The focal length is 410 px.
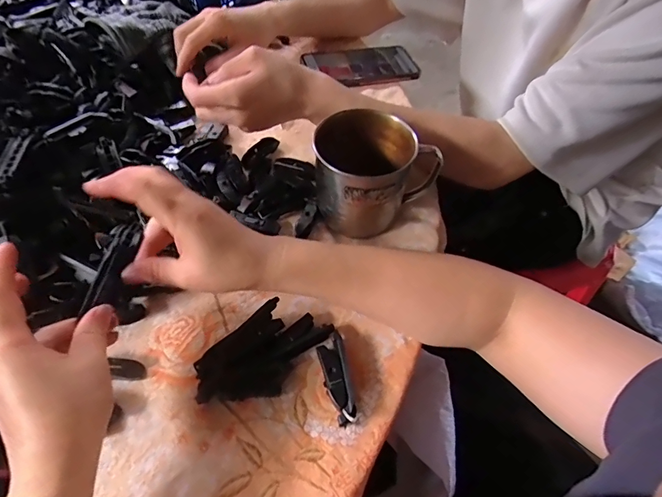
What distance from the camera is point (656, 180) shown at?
59.5 cm

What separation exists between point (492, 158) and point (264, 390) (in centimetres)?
32.9

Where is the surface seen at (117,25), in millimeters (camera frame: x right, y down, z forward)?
(-241, -252, 459)

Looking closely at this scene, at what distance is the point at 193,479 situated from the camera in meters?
0.293

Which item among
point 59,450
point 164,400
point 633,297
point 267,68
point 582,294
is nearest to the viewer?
point 59,450

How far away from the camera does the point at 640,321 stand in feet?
3.758

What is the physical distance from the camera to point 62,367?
0.238 m

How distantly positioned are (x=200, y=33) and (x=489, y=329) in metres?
0.448

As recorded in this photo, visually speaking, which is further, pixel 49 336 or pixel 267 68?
pixel 267 68

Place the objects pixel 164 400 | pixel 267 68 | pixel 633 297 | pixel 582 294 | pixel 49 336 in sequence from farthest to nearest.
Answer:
1. pixel 633 297
2. pixel 582 294
3. pixel 267 68
4. pixel 164 400
5. pixel 49 336

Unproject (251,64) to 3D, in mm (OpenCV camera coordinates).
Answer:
(-77, -178, 394)

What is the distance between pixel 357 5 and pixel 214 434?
0.554 m

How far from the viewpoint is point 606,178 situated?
60.2 centimetres

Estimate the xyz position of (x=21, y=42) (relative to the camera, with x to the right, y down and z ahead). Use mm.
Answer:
(-337, -224, 443)

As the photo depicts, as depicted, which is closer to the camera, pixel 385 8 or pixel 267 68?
pixel 267 68

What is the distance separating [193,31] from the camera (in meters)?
0.475

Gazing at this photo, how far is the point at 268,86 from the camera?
0.392 meters

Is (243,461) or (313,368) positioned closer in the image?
(243,461)

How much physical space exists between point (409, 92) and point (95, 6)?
3.989 feet

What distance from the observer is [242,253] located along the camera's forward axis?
0.303 metres

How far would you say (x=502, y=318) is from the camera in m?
0.335

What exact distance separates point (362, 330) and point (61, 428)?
0.225 meters

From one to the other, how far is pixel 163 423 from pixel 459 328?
0.819 ft
